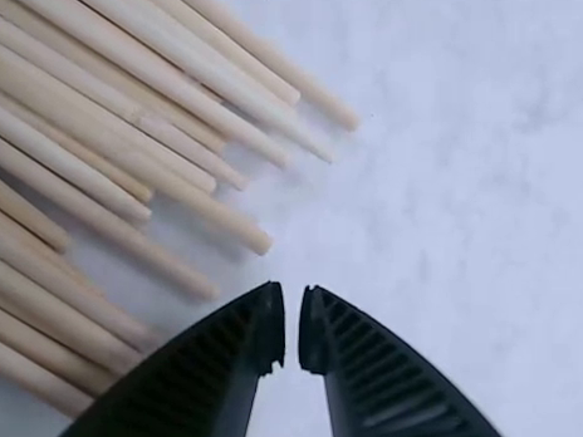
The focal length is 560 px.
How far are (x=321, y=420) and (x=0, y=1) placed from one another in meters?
0.13

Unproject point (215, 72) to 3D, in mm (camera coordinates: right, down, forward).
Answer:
(-19, -37, 143)

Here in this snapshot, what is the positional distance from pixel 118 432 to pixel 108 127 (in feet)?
0.25

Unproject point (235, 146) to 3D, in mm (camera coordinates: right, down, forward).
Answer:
(-15, -19, 153)

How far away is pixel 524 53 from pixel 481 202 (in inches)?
2.09

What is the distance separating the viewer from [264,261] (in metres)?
0.15

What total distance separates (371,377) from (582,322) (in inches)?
4.29

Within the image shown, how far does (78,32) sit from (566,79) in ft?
0.48

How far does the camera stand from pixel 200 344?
0.362 feet

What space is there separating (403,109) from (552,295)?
7.3 centimetres

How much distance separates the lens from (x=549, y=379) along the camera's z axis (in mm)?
167

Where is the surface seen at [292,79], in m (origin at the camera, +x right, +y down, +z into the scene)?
(0.000, -0.037, 0.153)

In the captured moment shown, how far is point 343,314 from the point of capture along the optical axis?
0.11m

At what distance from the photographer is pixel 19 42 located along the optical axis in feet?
0.45

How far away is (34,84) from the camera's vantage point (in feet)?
0.45

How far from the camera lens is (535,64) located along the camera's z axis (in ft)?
0.59

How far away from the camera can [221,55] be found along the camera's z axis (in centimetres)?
14.6

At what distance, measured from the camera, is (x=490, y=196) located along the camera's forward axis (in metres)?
0.17
